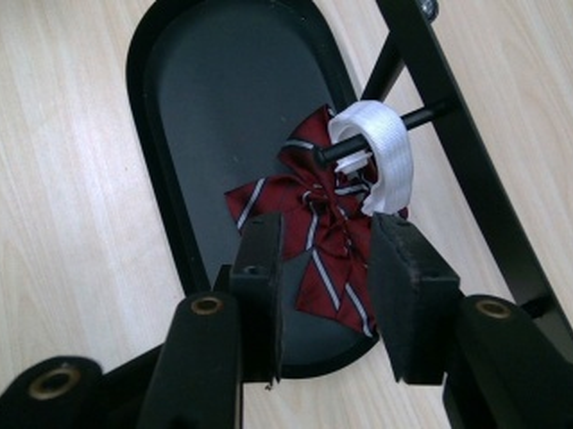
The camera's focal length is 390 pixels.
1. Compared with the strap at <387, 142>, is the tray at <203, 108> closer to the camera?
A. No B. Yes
A.
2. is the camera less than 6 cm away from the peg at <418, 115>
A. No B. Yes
A.
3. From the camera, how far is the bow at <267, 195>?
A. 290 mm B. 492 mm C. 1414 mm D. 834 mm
A.
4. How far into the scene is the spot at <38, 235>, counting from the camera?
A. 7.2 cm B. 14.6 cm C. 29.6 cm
C.
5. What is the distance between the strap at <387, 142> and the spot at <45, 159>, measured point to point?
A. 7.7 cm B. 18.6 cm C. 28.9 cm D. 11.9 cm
C.
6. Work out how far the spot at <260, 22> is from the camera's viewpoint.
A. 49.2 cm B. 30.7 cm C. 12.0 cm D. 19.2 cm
B.
